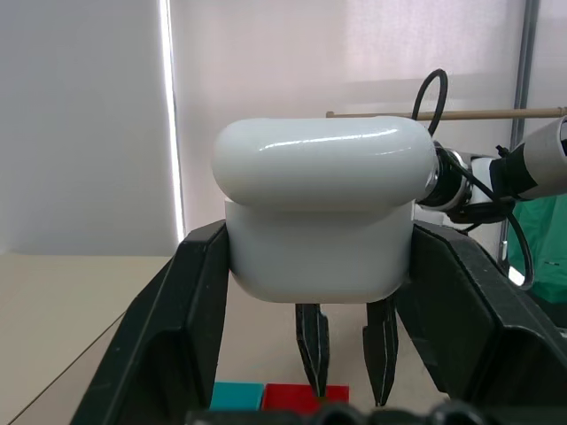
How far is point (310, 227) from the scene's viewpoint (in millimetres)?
89

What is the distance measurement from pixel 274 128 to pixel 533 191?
347 millimetres

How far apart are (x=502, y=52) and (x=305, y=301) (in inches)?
41.98

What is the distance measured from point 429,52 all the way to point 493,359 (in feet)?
3.350

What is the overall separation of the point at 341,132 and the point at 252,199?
26 millimetres

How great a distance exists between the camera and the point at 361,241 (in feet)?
0.295

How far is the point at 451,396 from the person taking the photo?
71mm

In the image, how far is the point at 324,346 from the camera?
19.2 cm

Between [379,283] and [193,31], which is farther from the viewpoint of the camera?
[193,31]

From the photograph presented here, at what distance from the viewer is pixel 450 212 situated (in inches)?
14.36

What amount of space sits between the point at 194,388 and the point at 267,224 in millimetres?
41

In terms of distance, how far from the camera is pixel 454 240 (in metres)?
0.078

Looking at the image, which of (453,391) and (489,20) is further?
(489,20)

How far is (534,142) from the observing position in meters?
0.319

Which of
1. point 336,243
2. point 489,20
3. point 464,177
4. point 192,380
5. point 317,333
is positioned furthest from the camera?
point 489,20

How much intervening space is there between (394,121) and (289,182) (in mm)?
28

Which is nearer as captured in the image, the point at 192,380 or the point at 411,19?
the point at 192,380

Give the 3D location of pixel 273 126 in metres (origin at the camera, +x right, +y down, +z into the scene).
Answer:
(-0.003, -0.021, 0.082)

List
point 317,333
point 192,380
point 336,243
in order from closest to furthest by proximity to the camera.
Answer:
point 192,380
point 336,243
point 317,333

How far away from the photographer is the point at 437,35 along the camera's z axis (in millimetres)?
901

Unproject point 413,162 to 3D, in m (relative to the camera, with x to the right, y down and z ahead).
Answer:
(0.028, -0.011, 0.076)

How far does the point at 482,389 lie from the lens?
6.5 cm

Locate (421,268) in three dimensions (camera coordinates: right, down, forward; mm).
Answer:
(35, 14, 89)
